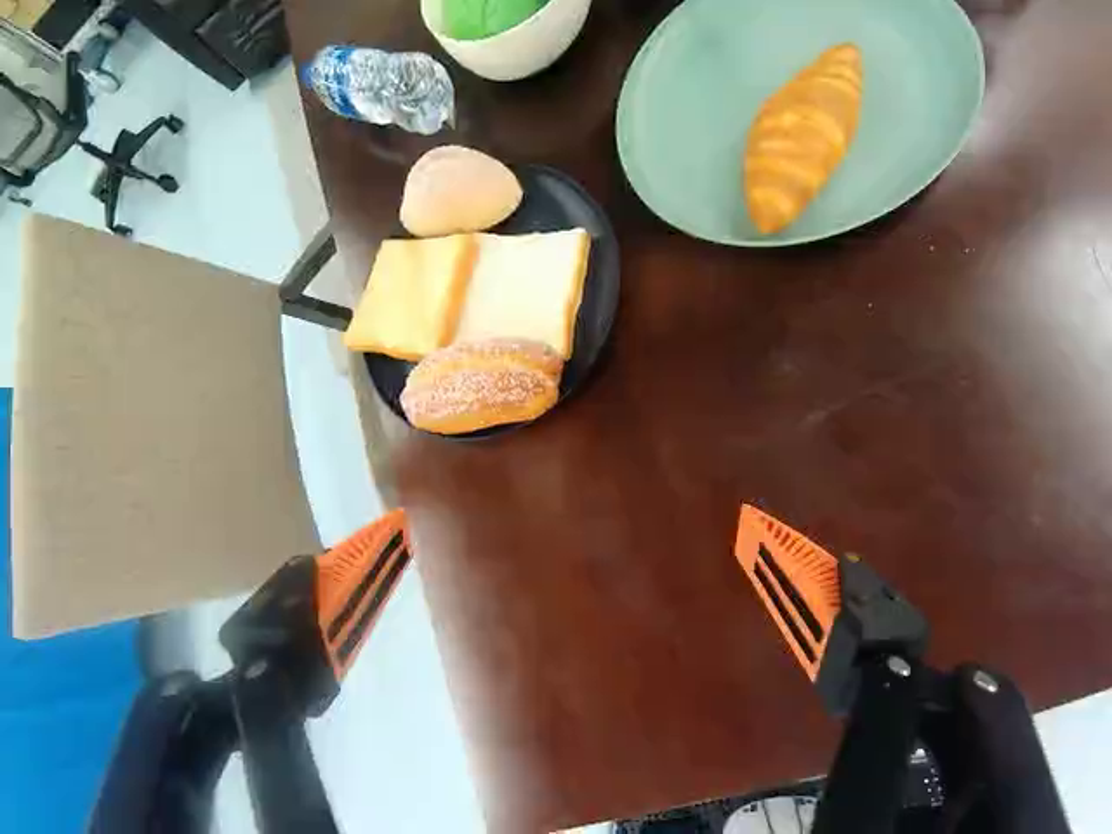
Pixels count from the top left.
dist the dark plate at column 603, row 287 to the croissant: 162 millimeters
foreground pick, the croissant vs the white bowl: the croissant
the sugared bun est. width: 61 millimeters
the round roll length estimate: 98 millimeters
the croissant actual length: 130 millimeters
